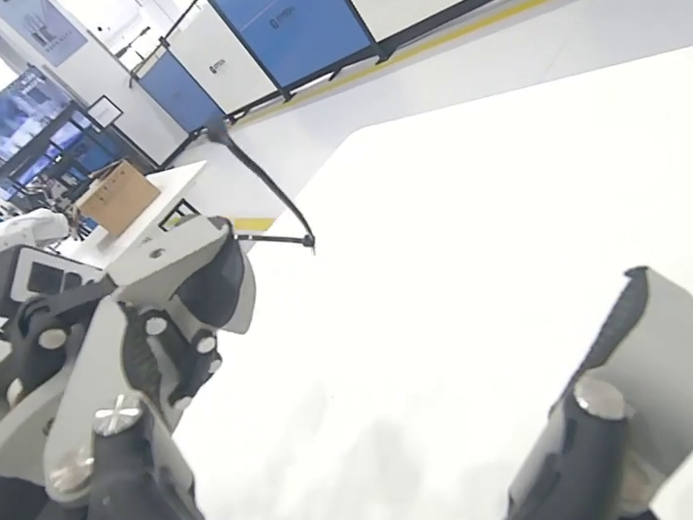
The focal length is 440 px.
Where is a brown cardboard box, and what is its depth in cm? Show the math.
Location: (119, 195)
Edges: (94, 220), (140, 174)
Size in the image = √((140 − 94)² + (220 − 174)²) = 65 px
Real size ≈ 23.3 cm
Depth = focal length × real size / size in the image = 440 × 23.3 / 65 = 157.7 cm
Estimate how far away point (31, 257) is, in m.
0.23
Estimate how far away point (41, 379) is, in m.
0.16
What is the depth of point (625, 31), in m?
1.56
